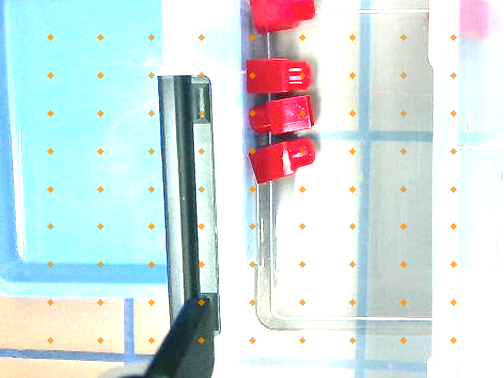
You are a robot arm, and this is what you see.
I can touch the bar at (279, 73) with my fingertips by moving 5.3 cm to the left, 7.5 cm up and 29.2 cm forward.
